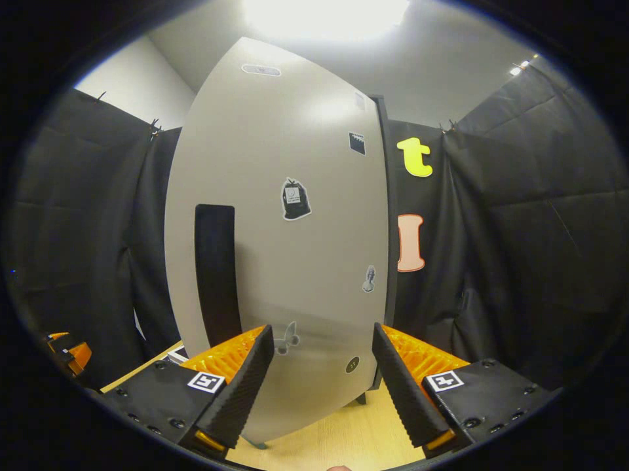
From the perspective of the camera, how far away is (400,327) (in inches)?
35.40

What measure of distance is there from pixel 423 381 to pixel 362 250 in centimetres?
26.3

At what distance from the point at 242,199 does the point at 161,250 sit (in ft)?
2.769

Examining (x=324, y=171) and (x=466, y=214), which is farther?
(x=466, y=214)

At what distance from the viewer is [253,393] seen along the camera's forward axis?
0.080 metres

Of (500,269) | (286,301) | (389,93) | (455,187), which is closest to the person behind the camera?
(286,301)

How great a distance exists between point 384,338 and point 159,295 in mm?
992

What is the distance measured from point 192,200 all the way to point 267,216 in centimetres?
8.0

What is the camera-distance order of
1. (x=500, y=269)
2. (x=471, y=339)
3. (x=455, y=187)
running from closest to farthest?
1. (x=500, y=269)
2. (x=471, y=339)
3. (x=455, y=187)

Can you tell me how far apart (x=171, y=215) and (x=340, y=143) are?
25.5 centimetres

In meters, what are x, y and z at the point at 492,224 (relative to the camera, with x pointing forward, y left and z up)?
(0.657, -0.757, 0.059)

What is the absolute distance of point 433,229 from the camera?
94.0cm

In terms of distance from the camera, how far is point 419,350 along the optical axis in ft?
0.304

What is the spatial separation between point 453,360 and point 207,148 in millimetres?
254

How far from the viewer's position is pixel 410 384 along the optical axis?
0.209 ft

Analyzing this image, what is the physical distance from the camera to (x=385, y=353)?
10.6 cm

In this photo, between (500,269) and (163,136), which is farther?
(163,136)

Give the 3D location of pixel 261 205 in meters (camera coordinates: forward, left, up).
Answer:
(0.204, 0.053, 0.034)

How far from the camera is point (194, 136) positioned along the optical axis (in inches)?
5.84

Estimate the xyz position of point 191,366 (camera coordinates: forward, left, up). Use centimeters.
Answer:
(7.6, 6.7, -7.9)

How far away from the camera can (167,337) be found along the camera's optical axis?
27.77 inches

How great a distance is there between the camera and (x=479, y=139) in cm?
64.6
